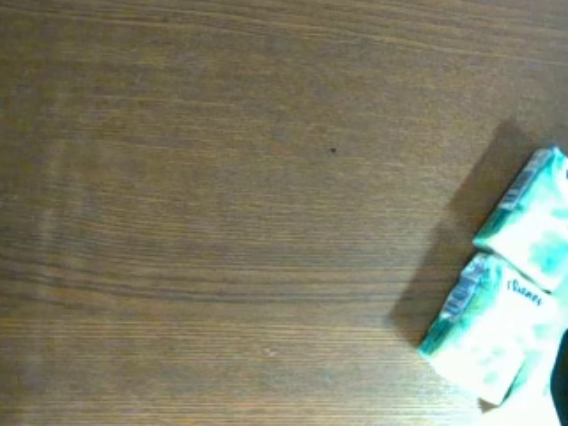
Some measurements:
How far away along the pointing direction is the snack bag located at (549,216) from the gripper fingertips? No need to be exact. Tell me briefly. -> Around 9 inches to go.
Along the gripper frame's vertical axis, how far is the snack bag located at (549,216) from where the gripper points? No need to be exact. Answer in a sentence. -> Go 4 inches down.
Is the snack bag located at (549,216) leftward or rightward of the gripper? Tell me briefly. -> Right, I think.
